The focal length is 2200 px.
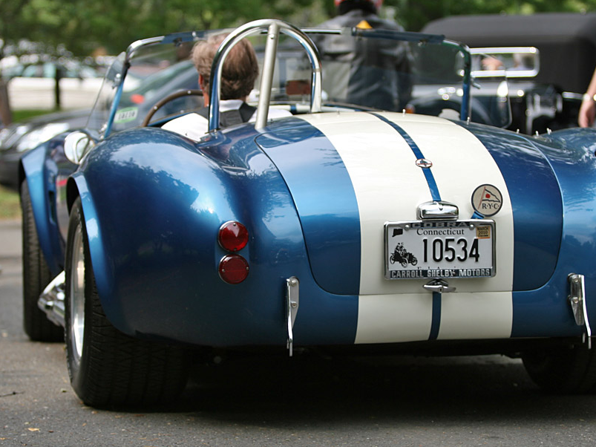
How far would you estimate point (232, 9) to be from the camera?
117ft

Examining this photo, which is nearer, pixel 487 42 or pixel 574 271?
pixel 574 271

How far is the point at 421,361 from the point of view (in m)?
9.81

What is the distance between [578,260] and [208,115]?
7.04 ft

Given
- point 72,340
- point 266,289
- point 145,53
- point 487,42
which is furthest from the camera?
point 487,42

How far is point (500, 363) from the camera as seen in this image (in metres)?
9.83

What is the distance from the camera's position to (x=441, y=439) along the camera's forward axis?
6816 millimetres

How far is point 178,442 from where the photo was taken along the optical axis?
267 inches

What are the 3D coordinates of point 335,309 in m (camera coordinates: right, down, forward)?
(0.12, 0.26, 6.78)

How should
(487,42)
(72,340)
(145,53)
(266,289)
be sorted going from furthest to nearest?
(487,42) > (145,53) > (72,340) > (266,289)

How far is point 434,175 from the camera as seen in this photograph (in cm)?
704

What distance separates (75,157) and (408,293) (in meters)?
2.90

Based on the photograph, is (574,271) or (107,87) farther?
(107,87)

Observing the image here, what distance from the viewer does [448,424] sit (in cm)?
726

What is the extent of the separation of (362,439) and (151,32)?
30.0 meters

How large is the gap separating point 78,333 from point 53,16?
4041 centimetres

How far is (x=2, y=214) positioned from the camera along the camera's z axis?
2431cm

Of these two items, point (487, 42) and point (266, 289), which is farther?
point (487, 42)

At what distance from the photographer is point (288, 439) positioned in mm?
6864

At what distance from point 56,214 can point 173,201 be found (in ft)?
10.8

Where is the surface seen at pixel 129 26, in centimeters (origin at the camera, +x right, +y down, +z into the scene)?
(-290, -339, 3785)

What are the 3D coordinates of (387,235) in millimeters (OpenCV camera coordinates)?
(277, 35, 6775)

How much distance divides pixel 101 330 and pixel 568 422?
159 cm
